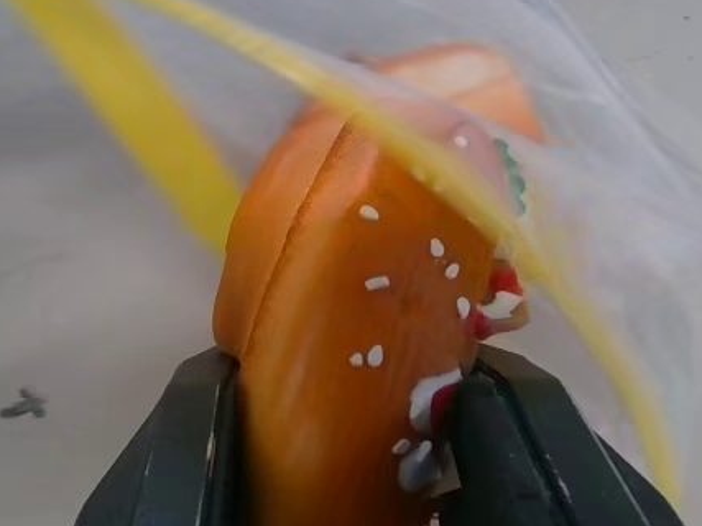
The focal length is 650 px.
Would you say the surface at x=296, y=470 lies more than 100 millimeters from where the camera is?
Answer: No
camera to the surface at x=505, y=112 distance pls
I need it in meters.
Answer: 0.113
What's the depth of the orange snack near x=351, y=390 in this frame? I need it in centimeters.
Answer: 7.1
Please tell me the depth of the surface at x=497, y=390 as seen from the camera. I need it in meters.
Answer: 0.078
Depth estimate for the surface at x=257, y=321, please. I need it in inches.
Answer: 2.9
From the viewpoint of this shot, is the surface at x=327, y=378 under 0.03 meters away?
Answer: No
